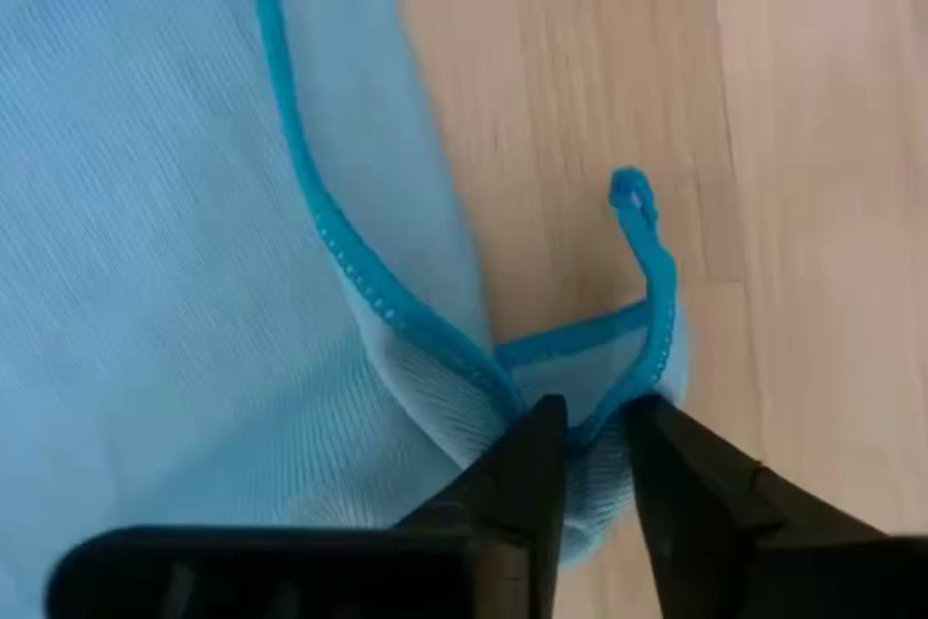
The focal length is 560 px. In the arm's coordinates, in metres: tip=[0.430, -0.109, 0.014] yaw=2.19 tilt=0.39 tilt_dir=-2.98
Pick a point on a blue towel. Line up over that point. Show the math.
Blue towel: at (251, 375)
Going straight down, the gripper lands at: (580, 404)
Gap right in the picture ≈ -0.067 m
Gap up in the picture ≈ 0.007 m
Picture right, in the arm's axes = (cos(yaw), sin(yaw)) = (cos(2.19), sin(2.19)) = (-0.580, 0.814)
Picture up, in the arm's axes = (-sin(yaw), cos(yaw)) = (-0.814, -0.580)
Move = gap right × picture right + gap up × picture up = -0.067 × (-0.580, 0.814) + 0.007 × (-0.814, -0.580) = (0.033, -0.059) m
Target = tip + move = (0.430, -0.109) + (0.033, -0.059) = (0.463, -0.168) m
Length of the move = √(0.033² + (-0.059)²) = 0.068 m
Lined up already (within 0.02 m)? 0.068 ≥ 0.02, so no
